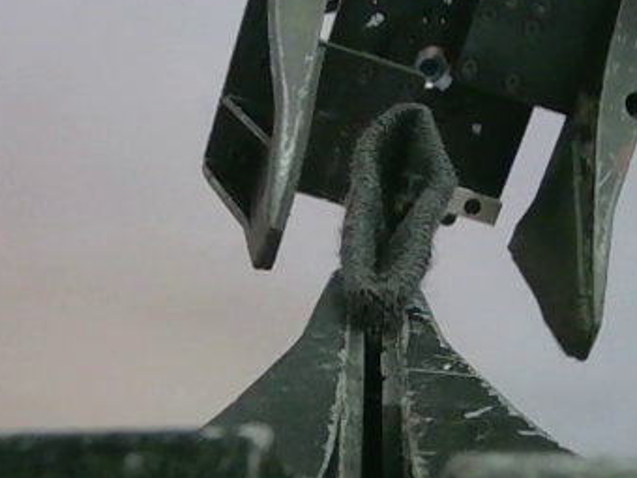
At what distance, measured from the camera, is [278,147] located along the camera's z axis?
19.8 cm

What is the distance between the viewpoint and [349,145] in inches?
10.25

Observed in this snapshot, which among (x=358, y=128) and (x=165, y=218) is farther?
(x=165, y=218)

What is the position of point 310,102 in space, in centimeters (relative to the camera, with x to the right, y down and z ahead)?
(-0.2, -3.5, 20.6)

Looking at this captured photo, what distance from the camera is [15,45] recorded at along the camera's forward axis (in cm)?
62.7

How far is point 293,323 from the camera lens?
73.1 centimetres

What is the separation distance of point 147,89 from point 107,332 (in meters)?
0.214

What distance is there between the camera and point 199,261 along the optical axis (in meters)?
0.701

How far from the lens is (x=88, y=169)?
66.6 cm

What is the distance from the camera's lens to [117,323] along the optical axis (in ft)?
2.338

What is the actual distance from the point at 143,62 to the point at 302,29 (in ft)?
1.482

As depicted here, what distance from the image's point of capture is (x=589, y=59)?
9.84 inches

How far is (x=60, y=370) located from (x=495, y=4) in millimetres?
579

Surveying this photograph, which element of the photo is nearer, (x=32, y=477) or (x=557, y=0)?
(x=32, y=477)

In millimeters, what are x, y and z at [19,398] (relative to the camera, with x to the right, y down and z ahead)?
(-256, 136, 725)

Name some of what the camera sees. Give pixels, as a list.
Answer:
- black sock [398, 214]

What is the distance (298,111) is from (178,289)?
0.523 meters

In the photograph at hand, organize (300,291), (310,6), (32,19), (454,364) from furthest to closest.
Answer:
(300,291), (32,19), (310,6), (454,364)
